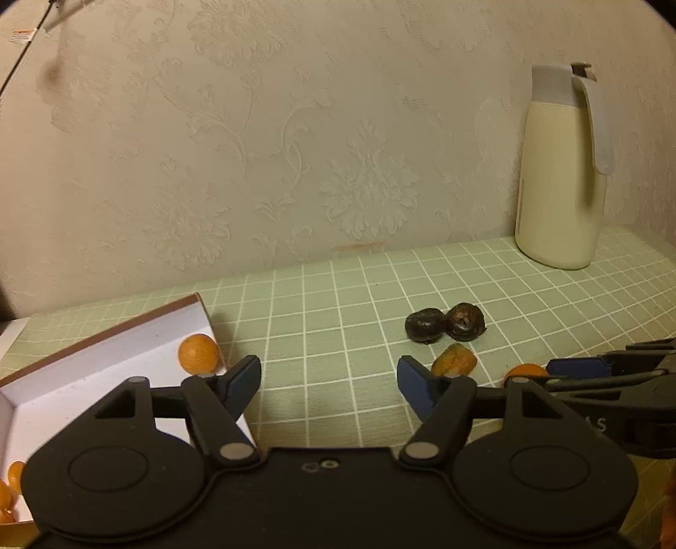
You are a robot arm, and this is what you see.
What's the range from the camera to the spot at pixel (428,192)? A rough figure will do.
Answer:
Around 0.42 m.
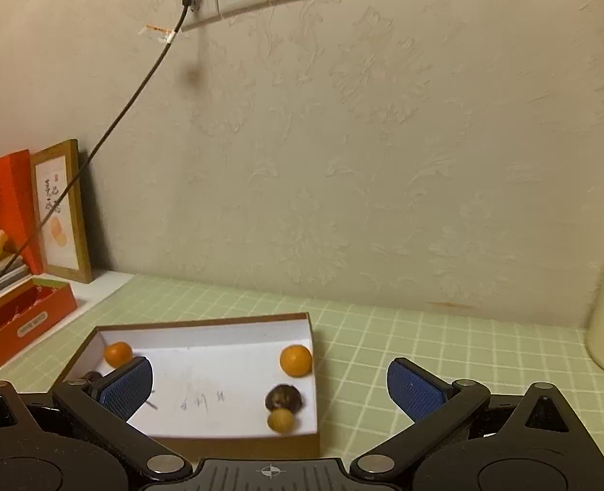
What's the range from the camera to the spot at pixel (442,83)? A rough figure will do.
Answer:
Around 0.43 m.
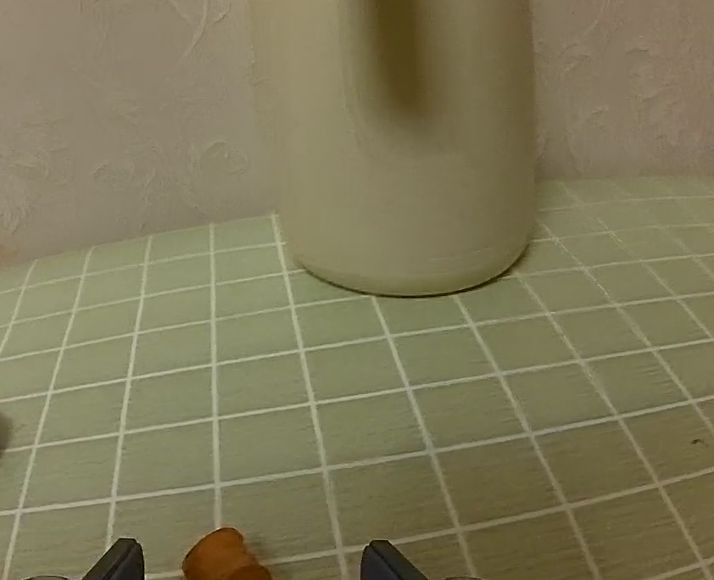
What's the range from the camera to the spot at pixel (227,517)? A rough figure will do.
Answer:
Around 0.20 m.
